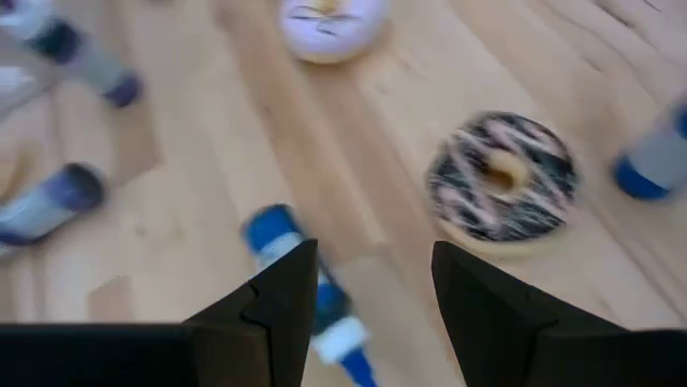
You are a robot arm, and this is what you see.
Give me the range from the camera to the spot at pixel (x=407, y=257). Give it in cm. Roughly 21.7 centimeters.
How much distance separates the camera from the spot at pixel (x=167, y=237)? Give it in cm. About 26.3 centimeters from the camera.
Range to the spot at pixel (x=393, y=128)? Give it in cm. It's roughly 24.9 centimeters from the lens.
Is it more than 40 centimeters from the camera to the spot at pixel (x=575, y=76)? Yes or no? No.
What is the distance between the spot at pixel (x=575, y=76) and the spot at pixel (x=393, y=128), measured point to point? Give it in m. They're about 0.125 meters apart.
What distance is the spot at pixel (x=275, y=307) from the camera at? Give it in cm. The camera is 6.4 centimeters from the spot at pixel (x=275, y=307).
